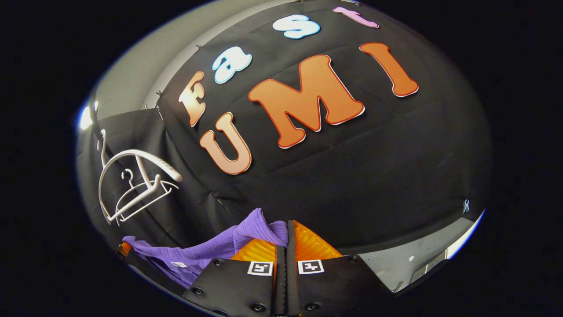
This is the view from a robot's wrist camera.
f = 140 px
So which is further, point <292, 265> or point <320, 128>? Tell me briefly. Measured from the camera, the farther of point <292, 265> and point <320, 128> is point <320, 128>.
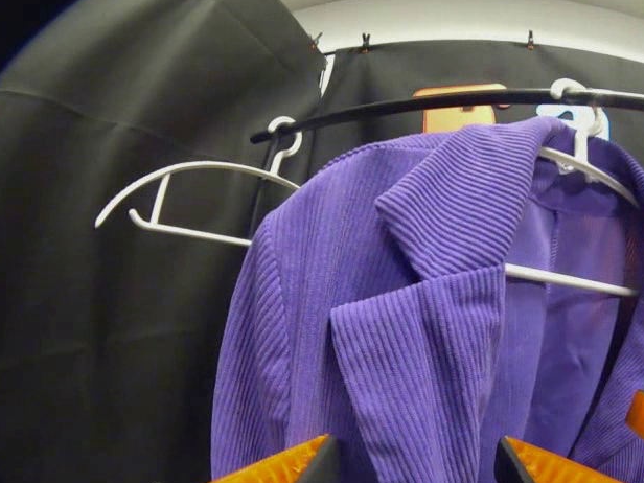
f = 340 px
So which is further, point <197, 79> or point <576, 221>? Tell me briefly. Measured from the camera, the farther of point <197, 79> and point <576, 221> is point <197, 79>.
